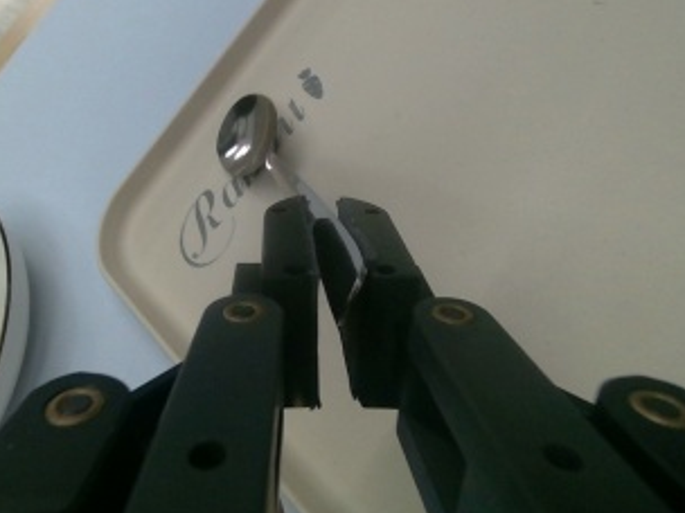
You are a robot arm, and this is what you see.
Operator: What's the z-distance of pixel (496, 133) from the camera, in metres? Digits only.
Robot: 0.176
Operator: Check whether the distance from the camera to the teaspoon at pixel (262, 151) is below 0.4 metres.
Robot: Yes
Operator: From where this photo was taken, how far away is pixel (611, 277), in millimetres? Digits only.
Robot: 148
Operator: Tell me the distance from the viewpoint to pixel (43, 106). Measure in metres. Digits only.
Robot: 0.302
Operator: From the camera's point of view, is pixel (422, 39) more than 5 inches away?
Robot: Yes
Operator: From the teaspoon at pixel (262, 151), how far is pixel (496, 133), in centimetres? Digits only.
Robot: 8.8
